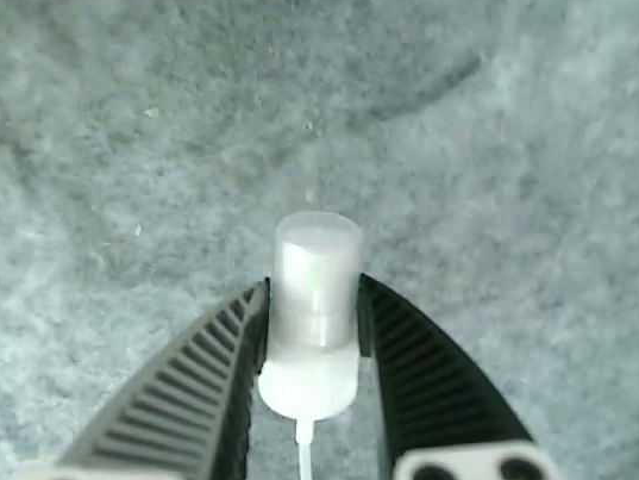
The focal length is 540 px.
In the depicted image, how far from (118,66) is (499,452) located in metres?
0.103

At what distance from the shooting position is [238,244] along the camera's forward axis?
0.136 m

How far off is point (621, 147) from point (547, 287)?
0.040 m

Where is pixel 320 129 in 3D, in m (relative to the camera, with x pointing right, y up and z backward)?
(0.000, 0.025, -0.121)

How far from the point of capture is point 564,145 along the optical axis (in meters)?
0.121

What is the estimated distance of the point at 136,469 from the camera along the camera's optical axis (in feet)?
0.255

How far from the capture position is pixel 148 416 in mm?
89

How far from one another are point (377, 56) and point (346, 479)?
0.446ft

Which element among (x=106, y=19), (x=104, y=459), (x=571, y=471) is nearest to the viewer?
(x=104, y=459)

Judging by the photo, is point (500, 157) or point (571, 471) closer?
point (500, 157)

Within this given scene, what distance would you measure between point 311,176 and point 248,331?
0.128 feet

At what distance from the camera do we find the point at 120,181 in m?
0.130

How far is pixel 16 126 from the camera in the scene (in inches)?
4.86

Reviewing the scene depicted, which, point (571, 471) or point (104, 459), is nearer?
point (104, 459)

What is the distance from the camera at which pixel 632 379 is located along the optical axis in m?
0.155

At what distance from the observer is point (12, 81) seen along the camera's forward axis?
0.118 meters

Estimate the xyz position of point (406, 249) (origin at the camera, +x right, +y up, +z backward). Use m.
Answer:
(0.022, -0.002, -0.136)

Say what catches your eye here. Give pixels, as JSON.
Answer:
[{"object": "thin dip tube", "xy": [305, 472]}]
